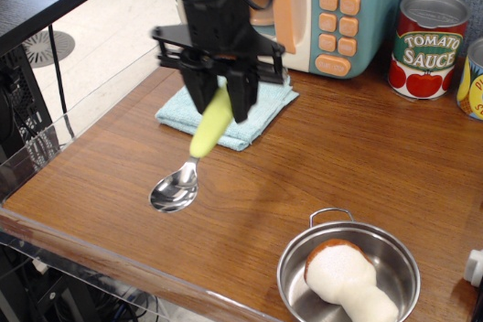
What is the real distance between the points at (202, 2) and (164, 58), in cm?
8.2
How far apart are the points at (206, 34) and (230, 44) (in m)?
0.018
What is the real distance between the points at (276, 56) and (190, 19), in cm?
6.2
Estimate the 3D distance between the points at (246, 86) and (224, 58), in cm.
3.0
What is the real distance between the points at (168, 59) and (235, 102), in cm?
6.0
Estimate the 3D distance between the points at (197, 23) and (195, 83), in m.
0.053
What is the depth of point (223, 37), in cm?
37.7
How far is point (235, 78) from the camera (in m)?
0.398
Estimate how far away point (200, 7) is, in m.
0.363
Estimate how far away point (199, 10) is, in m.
0.365
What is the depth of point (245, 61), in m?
0.395
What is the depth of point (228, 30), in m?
0.377
